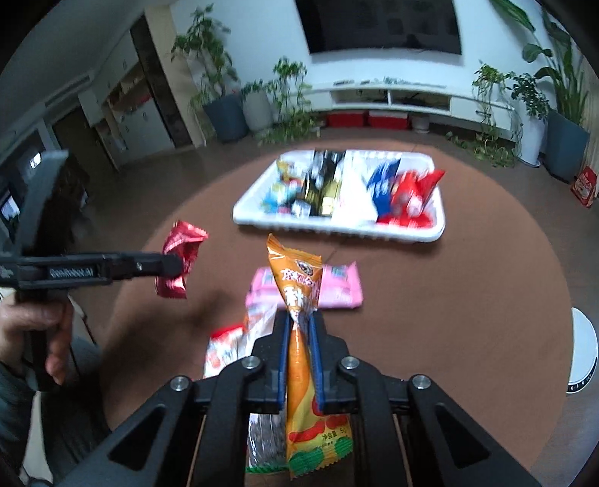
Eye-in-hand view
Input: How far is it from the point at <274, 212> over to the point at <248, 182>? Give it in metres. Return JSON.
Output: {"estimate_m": 0.16}
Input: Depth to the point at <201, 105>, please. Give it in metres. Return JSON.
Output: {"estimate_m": 2.17}
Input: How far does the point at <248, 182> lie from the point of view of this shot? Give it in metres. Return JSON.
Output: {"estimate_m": 0.45}
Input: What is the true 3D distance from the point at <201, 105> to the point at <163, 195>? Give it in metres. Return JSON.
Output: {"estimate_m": 1.18}
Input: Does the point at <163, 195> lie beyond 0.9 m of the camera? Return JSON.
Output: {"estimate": true}
